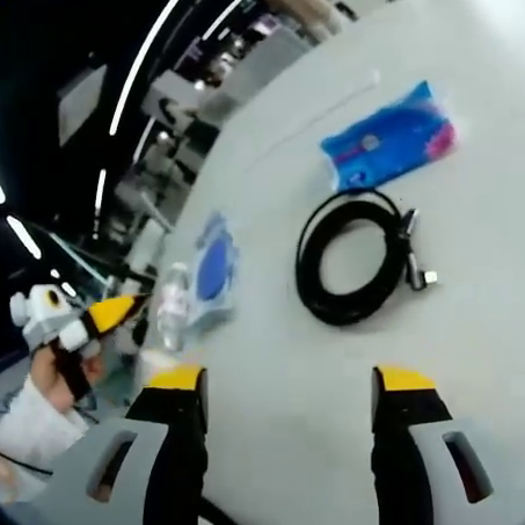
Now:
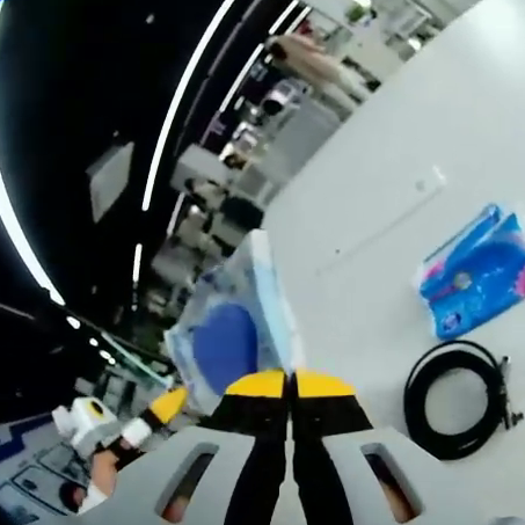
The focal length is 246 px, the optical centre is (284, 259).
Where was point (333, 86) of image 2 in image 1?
[319, 24]
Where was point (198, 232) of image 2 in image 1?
[163, 158]
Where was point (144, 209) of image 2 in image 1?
[111, 133]
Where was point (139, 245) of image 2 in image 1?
[103, 170]
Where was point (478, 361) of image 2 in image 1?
[376, 209]
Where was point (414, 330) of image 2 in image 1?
[321, 194]
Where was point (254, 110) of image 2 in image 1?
[238, 43]
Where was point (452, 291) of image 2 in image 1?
[360, 152]
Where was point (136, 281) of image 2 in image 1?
[98, 207]
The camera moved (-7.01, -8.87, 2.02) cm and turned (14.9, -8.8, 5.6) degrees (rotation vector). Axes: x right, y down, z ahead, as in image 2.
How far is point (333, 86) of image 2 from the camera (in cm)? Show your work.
Match in image 1: (319, 24)
Lens distortion: too large to triangulate
Depth by eye ≈ 207.1 cm
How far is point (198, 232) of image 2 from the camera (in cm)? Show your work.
Match in image 1: (163, 158)
Lens distortion: too large to triangulate
Depth by eye ≈ 443.9 cm
